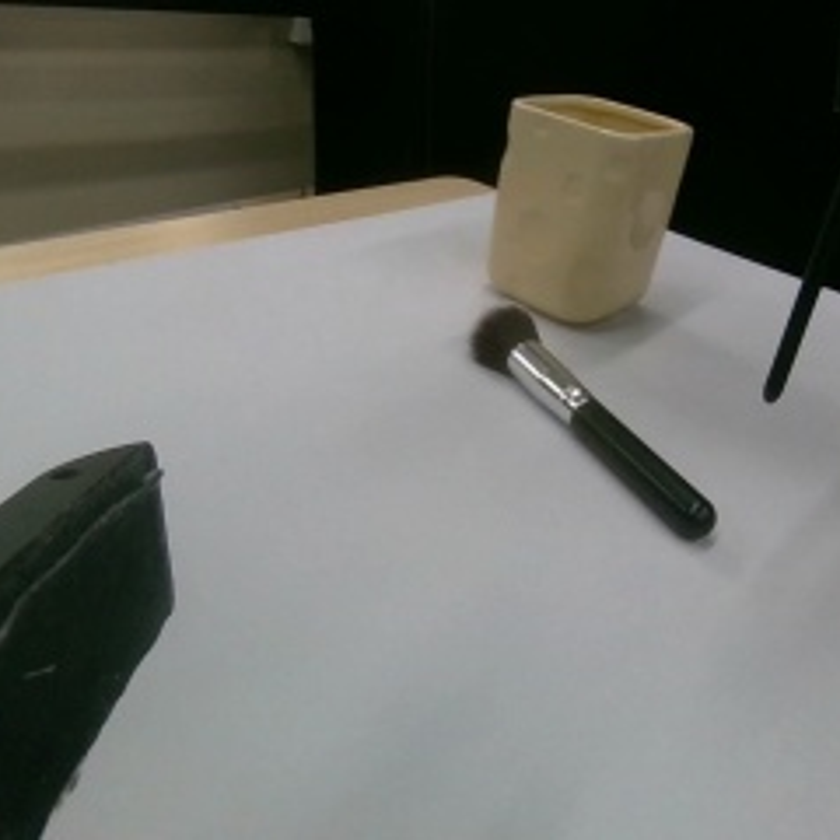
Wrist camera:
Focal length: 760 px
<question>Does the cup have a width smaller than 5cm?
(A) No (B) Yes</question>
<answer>(A)</answer>
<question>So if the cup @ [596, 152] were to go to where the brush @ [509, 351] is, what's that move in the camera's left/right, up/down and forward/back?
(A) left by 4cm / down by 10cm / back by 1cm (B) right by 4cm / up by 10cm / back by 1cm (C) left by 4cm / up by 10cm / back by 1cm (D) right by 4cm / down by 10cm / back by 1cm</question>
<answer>(A)</answer>
